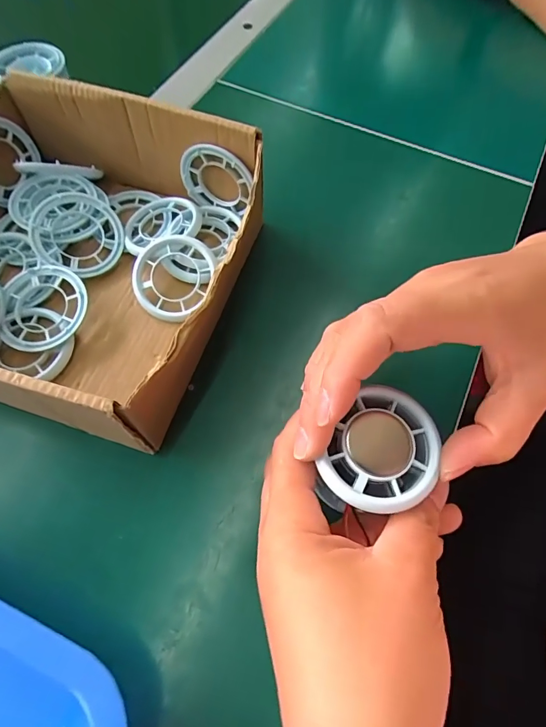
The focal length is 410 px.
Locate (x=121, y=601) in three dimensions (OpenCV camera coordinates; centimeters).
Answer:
(-7.3, 11.5, 19.7)

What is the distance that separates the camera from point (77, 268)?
27.6 centimetres

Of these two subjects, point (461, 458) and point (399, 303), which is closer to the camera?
point (399, 303)

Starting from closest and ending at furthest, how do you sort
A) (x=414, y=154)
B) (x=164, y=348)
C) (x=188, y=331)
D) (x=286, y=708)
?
(x=286, y=708)
(x=188, y=331)
(x=164, y=348)
(x=414, y=154)

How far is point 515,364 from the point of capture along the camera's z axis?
16.7 centimetres

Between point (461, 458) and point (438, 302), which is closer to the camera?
point (438, 302)

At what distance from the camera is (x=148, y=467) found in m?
0.235

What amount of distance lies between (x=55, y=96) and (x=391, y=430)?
30.0 centimetres

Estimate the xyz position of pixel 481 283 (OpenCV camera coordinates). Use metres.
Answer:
(0.080, -0.031, 0.158)

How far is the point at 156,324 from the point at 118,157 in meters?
0.135

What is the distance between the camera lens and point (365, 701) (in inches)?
4.96

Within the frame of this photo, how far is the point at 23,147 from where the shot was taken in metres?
0.302

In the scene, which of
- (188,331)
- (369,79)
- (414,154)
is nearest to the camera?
(188,331)

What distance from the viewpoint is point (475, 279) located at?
0.159 meters

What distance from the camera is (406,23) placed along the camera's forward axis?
0.528m

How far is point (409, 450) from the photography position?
0.184m

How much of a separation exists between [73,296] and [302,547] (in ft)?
0.670

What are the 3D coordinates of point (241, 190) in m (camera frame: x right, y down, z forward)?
(-0.022, -0.119, 0.282)

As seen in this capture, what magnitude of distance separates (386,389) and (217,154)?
184mm

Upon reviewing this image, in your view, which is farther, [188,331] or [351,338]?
[188,331]

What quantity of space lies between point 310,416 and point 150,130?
0.229m

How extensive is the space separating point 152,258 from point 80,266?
1.97 inches

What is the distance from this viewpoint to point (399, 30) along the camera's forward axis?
542mm
